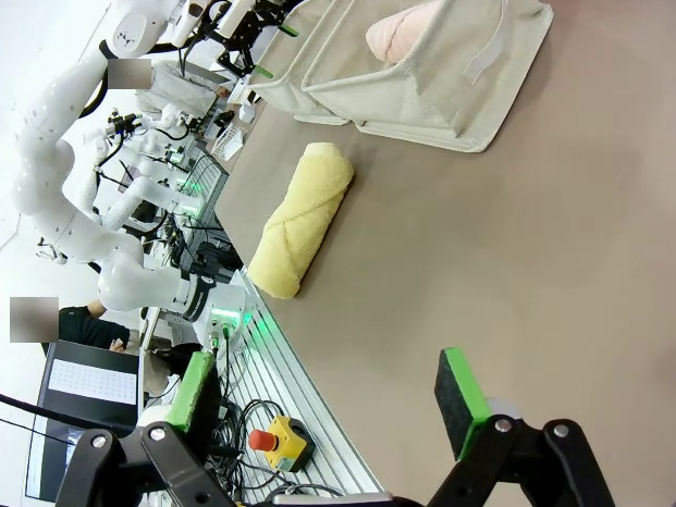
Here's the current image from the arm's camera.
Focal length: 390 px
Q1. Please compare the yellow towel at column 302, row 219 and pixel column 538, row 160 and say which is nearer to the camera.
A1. pixel column 538, row 160

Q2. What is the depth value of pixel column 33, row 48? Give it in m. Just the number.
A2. 3.234

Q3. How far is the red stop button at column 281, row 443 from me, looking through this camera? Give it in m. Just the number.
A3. 0.620

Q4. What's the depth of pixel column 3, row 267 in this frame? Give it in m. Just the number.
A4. 3.322

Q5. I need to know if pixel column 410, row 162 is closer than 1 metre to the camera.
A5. yes

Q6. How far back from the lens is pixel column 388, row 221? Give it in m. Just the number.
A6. 0.461

